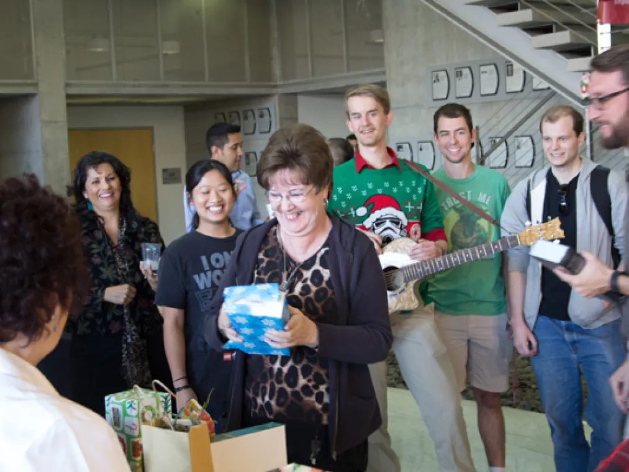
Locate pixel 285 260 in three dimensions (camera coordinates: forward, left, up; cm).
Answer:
(251, 9, -8)

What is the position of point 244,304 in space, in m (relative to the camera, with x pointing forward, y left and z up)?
(2.15, 0.19, -0.19)

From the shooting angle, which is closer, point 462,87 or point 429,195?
point 429,195

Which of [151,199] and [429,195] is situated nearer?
[429,195]

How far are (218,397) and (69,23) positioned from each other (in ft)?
33.2

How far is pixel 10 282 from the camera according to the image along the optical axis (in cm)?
137

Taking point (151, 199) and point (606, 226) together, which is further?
point (151, 199)

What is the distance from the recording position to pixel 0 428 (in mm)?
1242

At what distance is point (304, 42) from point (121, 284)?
9.86 m

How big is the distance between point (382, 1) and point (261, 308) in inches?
415

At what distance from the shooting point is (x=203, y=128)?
14.8m

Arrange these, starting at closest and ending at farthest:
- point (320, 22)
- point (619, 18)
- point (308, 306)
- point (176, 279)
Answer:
point (308, 306) → point (176, 279) → point (619, 18) → point (320, 22)

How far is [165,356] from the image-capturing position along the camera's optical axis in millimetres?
4017

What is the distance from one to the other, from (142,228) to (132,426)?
2.17 metres

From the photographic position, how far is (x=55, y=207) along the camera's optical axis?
1.51 meters

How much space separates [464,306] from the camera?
4034 mm

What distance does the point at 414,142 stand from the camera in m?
11.5

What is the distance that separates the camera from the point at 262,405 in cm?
248

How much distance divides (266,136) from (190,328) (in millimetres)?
10576

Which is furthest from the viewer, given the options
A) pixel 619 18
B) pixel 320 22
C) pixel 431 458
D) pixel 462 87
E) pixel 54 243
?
pixel 320 22

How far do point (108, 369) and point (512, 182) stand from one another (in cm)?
752

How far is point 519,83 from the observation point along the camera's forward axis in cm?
1011

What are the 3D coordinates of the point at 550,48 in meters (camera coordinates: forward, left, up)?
(7.60, -2.30, 1.83)
